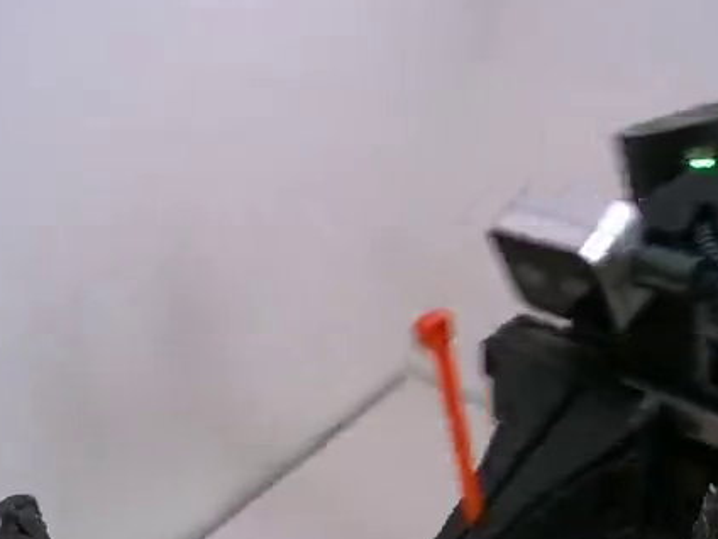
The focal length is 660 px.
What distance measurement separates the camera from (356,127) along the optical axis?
0.753 meters

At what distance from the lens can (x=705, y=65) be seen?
0.801 meters

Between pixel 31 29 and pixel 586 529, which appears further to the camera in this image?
pixel 31 29

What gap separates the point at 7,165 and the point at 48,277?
86mm

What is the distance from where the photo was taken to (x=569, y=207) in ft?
0.648

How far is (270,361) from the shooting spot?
74.1 cm

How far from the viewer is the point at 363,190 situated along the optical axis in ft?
2.660

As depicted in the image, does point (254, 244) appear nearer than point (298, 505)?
Yes

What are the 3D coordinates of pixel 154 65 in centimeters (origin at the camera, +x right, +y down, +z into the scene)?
(-15.1, -15.1, 49.5)

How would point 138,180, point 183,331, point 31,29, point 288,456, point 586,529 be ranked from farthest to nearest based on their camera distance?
point 288,456
point 183,331
point 138,180
point 31,29
point 586,529

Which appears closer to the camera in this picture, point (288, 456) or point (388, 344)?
point (288, 456)

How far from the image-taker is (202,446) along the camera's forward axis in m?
0.680

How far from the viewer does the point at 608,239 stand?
18.5cm

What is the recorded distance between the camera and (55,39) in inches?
16.70

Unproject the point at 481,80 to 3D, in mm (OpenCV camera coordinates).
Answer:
(176, -270, 950)

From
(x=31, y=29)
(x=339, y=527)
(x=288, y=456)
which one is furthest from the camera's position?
(x=288, y=456)

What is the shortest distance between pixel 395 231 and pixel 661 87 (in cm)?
38.6

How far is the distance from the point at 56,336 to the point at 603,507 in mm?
411

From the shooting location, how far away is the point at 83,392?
1.723 feet

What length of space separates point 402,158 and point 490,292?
0.896ft

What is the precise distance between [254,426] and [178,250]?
271 millimetres

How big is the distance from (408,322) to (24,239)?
693mm

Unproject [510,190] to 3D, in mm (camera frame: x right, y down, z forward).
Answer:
(221, -114, 963)
